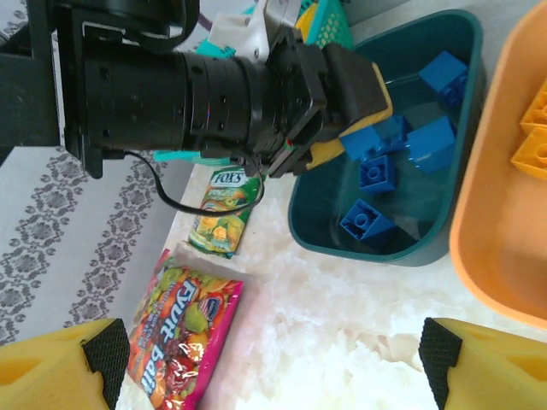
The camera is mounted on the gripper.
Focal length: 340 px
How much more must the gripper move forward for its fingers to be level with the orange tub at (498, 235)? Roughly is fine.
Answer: 16 cm
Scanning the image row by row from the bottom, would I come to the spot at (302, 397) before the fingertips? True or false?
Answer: true
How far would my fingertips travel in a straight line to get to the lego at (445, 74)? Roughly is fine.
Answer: 33 cm
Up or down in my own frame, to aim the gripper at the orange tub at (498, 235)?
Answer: down
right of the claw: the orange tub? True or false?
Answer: true
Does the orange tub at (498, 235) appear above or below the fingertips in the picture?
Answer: above
